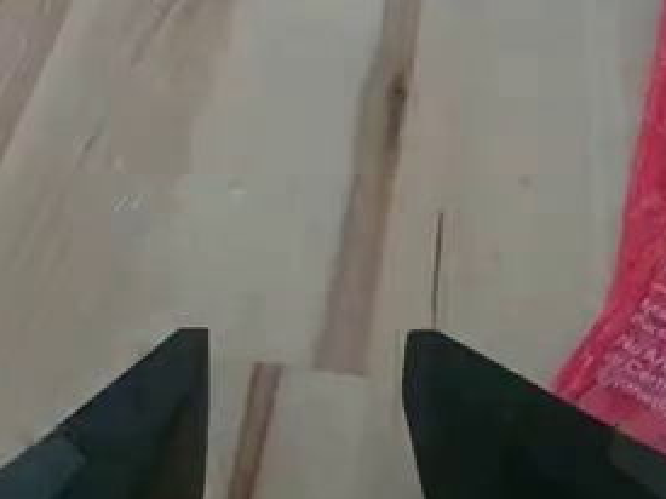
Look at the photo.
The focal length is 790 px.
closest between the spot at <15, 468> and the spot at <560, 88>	the spot at <15, 468>
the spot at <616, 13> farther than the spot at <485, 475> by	101 mm
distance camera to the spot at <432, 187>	161 mm
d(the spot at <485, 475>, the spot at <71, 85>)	138 mm
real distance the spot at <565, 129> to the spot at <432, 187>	31 mm
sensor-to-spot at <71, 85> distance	179 mm
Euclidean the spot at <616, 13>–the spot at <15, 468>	166 mm
